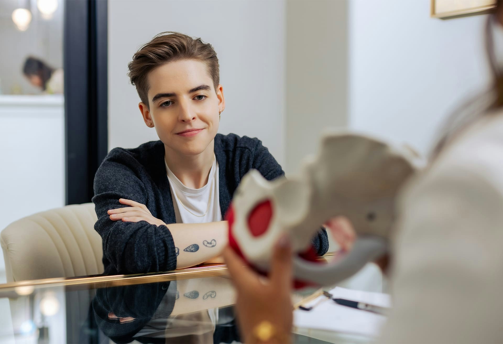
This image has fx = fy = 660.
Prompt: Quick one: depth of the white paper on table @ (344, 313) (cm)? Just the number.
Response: 133

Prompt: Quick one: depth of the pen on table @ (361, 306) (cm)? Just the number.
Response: 136

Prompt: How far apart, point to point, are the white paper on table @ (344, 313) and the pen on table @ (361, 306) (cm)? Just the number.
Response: 5

